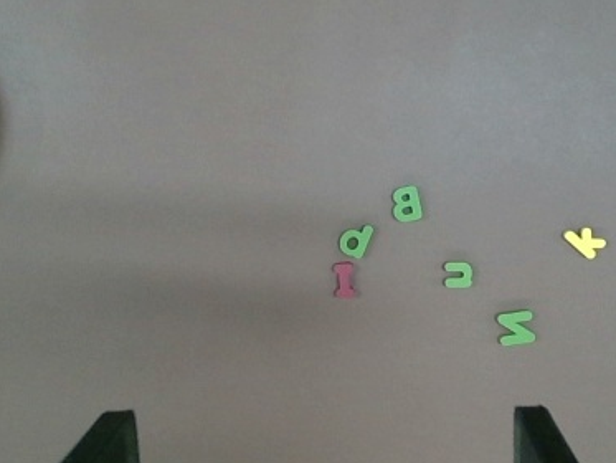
Input: How far off is point 246,240 from whoever took this picture?
Output: Around 60.1cm.
Input: Is point 228,66 more than 110cm from where the picture was taken? True or false?
Output: False.
Input: How far back from the lens is point 326,23?
Output: Around 56.6cm.
Input: I want to know how far point 296,138 is from the camera.
Output: Around 58.3cm.
Input: Depth to point 159,276, please.
Output: Around 61.6cm.
Input: Report the depth value at point 433,414.
Output: Around 60.0cm.
